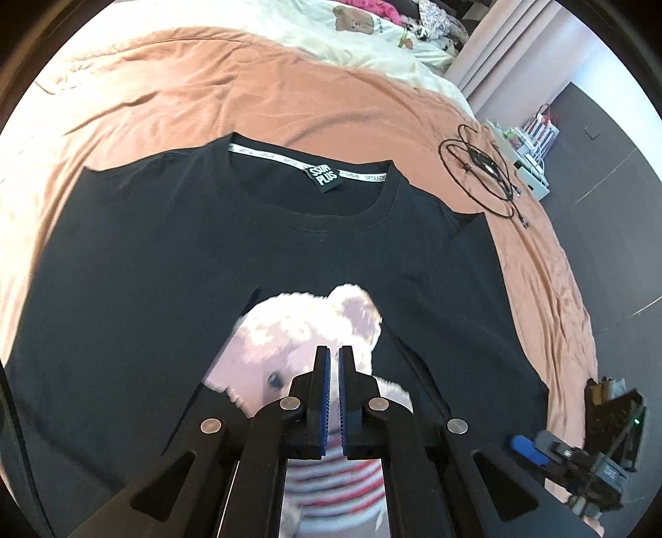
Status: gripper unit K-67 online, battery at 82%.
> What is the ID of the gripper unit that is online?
K-67
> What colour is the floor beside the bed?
The floor is dark grey.
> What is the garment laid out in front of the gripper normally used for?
Wearing on the upper body
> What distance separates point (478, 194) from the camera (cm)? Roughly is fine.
37
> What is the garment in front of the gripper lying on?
A bed with a peach-coloured sheet
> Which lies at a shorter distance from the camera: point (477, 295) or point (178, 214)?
point (178, 214)
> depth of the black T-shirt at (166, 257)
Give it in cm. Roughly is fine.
15
